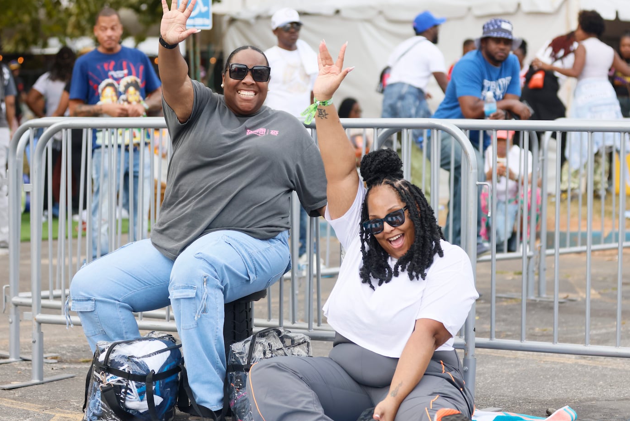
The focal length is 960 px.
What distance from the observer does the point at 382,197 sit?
3.72m

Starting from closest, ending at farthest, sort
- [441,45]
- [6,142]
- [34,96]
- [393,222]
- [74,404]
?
[393,222] < [74,404] < [6,142] < [34,96] < [441,45]

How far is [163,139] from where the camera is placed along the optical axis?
5.37 m

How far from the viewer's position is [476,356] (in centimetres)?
519

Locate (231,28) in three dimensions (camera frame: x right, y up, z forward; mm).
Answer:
(-1339, 2925, 15489)

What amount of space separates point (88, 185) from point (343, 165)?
160cm

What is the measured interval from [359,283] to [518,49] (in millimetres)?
7719

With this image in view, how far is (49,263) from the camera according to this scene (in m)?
4.97

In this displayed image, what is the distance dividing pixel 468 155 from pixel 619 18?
962 cm

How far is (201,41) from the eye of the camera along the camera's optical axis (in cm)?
1612

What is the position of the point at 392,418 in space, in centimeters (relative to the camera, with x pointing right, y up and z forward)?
(27, -73, 339)

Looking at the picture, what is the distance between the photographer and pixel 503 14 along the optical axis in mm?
13462

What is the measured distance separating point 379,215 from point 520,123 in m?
0.98

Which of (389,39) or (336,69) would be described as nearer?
(336,69)

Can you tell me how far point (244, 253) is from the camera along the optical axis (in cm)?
399

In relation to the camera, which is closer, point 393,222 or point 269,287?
point 393,222

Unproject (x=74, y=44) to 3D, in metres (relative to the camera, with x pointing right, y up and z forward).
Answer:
(-4.33, 2.98, 17.28)

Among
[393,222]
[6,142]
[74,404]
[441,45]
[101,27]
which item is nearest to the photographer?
[393,222]

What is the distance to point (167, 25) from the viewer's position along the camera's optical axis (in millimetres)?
3898

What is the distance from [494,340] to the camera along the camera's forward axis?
4.29 metres

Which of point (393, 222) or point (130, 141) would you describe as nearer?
point (393, 222)

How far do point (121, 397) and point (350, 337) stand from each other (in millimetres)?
956

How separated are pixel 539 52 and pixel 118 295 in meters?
8.05
